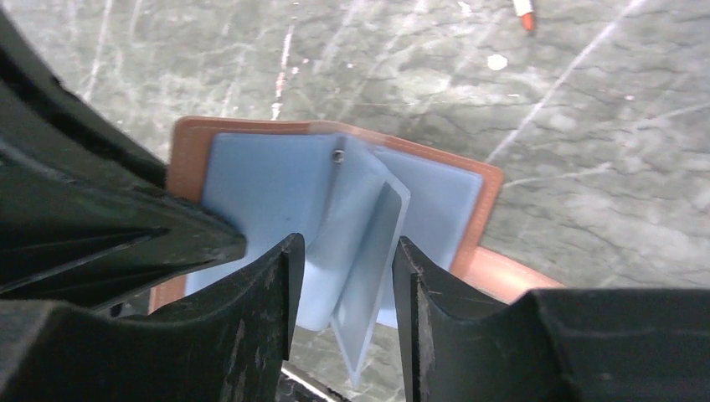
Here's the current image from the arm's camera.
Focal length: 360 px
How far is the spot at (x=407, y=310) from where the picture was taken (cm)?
9.7

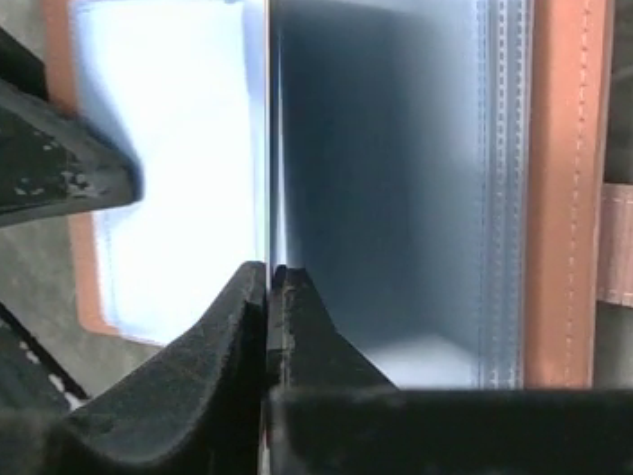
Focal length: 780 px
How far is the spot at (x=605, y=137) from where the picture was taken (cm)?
13.9

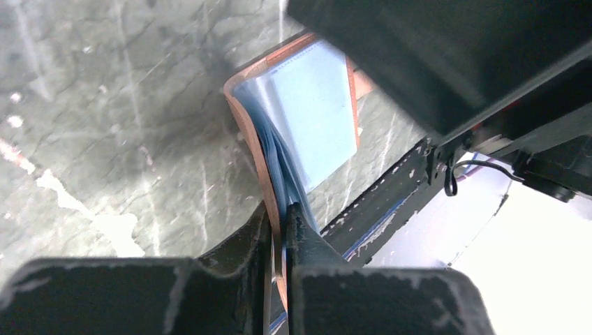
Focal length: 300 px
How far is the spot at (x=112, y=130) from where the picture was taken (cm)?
12.9

